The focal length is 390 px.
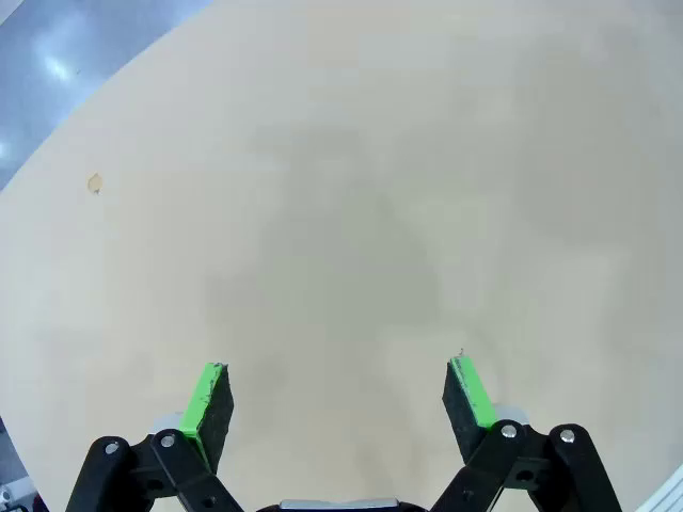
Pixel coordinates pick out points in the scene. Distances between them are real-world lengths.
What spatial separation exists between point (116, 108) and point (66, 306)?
18.5 centimetres

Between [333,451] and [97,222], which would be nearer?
[333,451]

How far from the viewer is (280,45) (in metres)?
0.286

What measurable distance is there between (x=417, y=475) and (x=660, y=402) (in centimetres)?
20.6

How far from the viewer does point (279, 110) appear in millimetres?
277

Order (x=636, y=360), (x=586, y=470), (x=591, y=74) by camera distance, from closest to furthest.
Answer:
(x=586, y=470), (x=636, y=360), (x=591, y=74)

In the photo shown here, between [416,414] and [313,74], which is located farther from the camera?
[313,74]

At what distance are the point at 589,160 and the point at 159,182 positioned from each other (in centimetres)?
33.8

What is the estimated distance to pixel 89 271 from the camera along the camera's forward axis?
0.913ft

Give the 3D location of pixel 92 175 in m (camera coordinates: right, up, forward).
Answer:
(-0.222, 0.077, 0.290)

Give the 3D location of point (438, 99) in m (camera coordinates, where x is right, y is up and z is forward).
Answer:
(0.073, 0.121, 0.266)

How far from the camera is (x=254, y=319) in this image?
10.19 inches

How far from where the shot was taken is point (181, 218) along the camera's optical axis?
274mm

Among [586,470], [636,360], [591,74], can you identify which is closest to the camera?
[586,470]

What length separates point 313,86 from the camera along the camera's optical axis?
0.277 metres

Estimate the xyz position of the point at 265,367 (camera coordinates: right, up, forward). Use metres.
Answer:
(-0.051, -0.072, 0.254)

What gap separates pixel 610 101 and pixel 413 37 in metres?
0.178

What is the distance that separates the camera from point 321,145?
27.0 cm

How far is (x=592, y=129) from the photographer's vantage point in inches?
9.89

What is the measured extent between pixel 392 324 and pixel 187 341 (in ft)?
0.480

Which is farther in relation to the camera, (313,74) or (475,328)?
(313,74)

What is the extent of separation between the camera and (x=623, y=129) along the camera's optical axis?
248 millimetres

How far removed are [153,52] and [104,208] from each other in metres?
0.158
